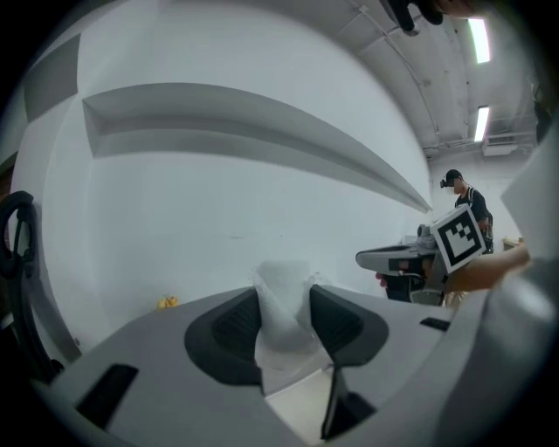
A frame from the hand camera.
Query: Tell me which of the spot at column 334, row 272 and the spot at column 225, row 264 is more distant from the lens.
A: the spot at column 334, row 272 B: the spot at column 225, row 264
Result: A: the spot at column 334, row 272
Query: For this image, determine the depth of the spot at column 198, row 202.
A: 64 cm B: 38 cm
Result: B: 38 cm
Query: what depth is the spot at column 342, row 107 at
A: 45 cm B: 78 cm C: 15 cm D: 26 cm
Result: A: 45 cm
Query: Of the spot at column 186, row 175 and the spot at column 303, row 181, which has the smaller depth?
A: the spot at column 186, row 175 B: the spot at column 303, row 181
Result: A: the spot at column 186, row 175
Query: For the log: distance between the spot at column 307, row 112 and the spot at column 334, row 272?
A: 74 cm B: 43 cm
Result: A: 74 cm
